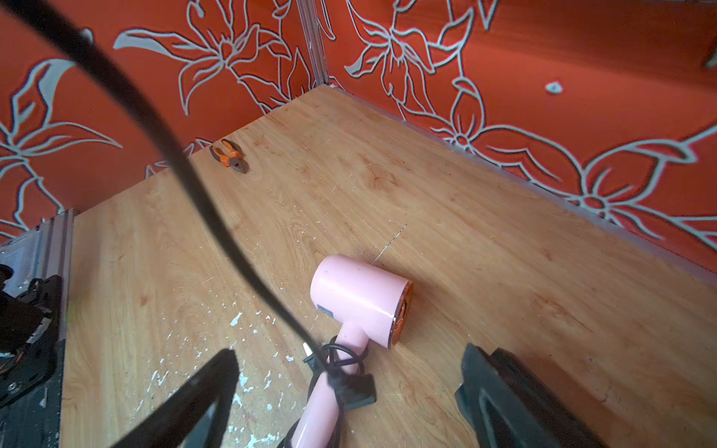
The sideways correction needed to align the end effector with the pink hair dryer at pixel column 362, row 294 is 0.4 inches to the right.
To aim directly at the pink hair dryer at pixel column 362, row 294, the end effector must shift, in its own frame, down.
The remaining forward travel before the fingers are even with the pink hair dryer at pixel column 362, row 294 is 6.1 inches.
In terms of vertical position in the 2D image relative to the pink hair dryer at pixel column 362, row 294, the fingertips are further down.
